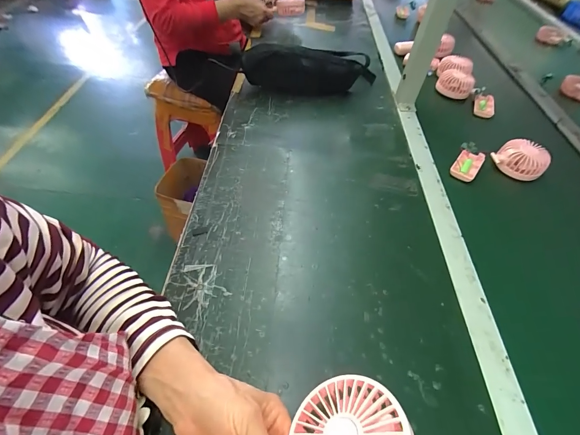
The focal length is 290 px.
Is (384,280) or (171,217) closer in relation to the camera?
(384,280)

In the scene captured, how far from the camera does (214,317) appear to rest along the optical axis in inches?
14.53

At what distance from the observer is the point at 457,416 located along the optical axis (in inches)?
12.20

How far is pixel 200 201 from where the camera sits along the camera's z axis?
48.3cm

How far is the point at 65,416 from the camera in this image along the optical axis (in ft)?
0.648

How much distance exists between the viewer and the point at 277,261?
42.0 cm

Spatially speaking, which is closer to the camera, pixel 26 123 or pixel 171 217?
pixel 171 217

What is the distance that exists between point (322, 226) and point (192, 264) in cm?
20.4

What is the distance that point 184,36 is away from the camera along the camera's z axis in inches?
32.63

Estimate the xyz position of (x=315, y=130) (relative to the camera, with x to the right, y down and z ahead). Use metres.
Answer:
(0.056, -0.188, 0.628)

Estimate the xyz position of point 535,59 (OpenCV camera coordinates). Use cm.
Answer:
(99.6, -64.1, 113.8)

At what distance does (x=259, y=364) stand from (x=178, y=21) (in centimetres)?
88.5

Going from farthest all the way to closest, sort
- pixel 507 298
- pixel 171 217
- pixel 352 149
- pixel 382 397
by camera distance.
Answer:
1. pixel 171 217
2. pixel 507 298
3. pixel 352 149
4. pixel 382 397

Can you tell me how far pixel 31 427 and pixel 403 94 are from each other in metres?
0.792

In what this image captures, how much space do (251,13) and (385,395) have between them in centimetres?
98.9

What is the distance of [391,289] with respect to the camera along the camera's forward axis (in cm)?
40.2

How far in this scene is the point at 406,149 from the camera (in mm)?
600

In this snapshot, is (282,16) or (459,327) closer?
(459,327)

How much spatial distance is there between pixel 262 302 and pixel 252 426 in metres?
0.174

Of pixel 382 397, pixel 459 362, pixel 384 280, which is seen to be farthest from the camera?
pixel 384 280

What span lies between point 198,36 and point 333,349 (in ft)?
2.892

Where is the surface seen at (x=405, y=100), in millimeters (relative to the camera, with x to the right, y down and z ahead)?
(281, -285, 694)

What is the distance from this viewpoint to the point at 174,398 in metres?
0.245
